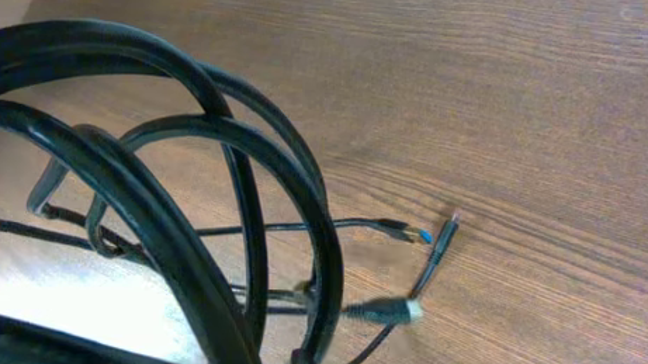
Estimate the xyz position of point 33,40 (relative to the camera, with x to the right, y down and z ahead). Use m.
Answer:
(-0.059, -0.029, 0.087)

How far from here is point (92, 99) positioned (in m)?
0.64

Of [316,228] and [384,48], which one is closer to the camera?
[316,228]

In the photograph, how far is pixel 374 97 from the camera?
468 millimetres

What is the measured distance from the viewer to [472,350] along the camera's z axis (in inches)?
14.03

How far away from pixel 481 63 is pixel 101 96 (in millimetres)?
502

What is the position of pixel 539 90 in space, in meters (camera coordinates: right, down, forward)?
(0.181, -0.077, 0.413)

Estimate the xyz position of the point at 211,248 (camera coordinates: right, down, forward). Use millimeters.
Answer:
(-120, 70, 474)

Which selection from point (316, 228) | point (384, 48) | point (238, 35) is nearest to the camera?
point (316, 228)

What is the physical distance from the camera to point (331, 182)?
452 mm

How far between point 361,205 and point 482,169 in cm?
10.8

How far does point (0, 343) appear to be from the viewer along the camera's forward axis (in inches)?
2.56

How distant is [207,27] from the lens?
599 millimetres

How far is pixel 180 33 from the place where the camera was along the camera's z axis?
615 millimetres

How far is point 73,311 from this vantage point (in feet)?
1.68

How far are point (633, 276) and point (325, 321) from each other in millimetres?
302

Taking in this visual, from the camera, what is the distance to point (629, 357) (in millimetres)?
324

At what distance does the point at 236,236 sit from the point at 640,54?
383 mm

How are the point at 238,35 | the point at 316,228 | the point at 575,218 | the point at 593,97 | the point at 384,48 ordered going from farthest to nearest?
the point at 238,35, the point at 384,48, the point at 593,97, the point at 575,218, the point at 316,228

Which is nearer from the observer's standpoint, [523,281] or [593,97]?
[523,281]

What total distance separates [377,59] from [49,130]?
1.390ft

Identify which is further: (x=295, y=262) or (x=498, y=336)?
(x=295, y=262)

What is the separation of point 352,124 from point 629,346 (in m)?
0.28
